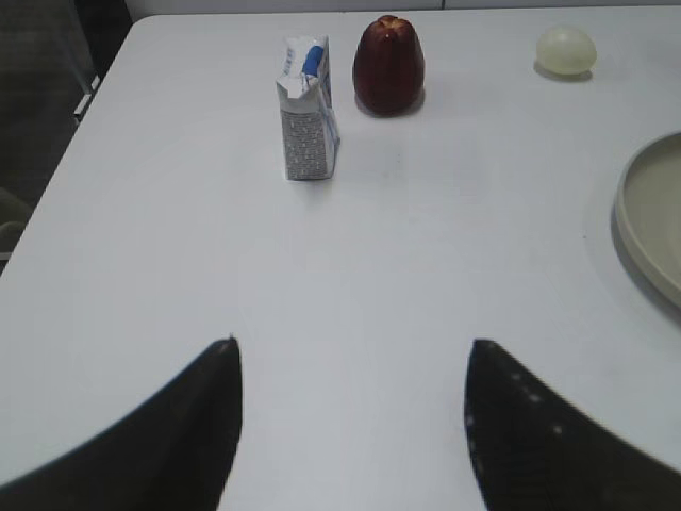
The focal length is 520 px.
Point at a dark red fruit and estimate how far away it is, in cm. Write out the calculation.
Location: (388, 66)
Edges: (352, 66), (424, 66)
Span in pixels = 424 - 352 = 72 px
Physical span ≈ 6.7 cm
Distance from the camera = focal length * physical span / span in pixels = 520 * 6.7 / 72 = 48.4 cm
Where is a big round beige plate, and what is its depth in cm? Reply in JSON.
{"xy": [651, 218], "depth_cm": 40.4}
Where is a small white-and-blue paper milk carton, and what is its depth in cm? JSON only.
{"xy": [306, 112], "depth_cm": 39.6}
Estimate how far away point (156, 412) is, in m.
0.086
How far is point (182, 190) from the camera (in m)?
0.444
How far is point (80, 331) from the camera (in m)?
0.352
